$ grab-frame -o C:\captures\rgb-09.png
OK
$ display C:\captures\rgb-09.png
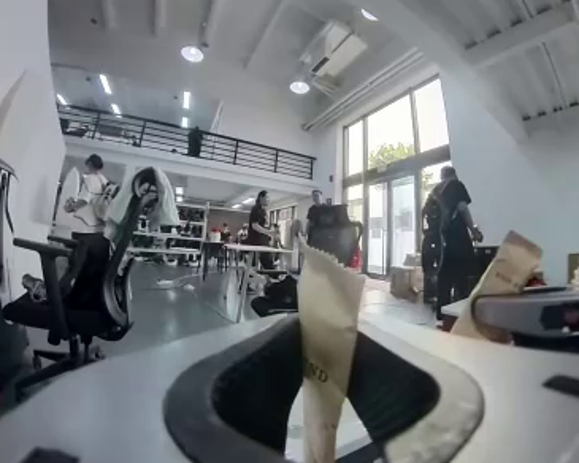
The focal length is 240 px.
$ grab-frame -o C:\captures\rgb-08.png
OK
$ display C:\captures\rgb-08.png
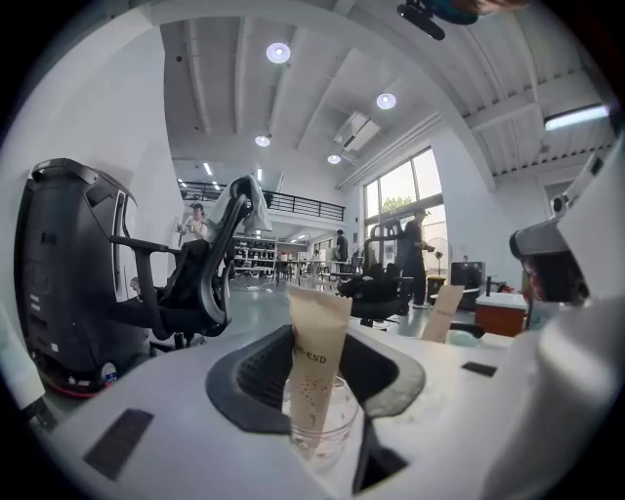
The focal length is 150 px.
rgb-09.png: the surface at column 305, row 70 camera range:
5.1 m.
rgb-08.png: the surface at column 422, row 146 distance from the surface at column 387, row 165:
1.3 m.
